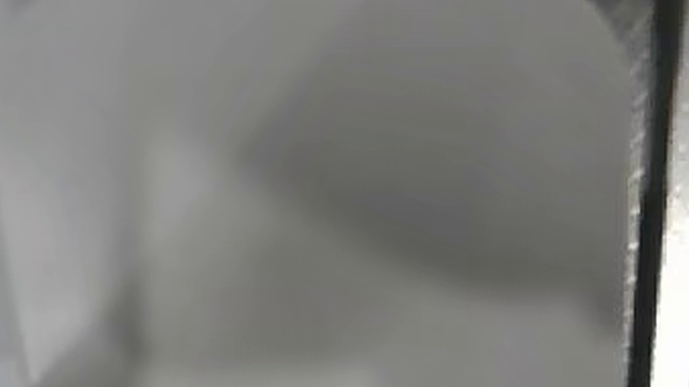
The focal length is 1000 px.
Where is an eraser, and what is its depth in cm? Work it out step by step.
Location: (316, 353)
Opposite edges: (41, 362), (624, 362)
Size in the image = 624 - 41 = 583 px
Physical size ~ 5.8 cm
Distance = focal length * physical size / size in the image = 1000 * 5.8 / 583 = 9.9 cm
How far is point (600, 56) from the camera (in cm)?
8.8
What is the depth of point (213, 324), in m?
0.099
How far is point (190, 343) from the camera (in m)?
0.099
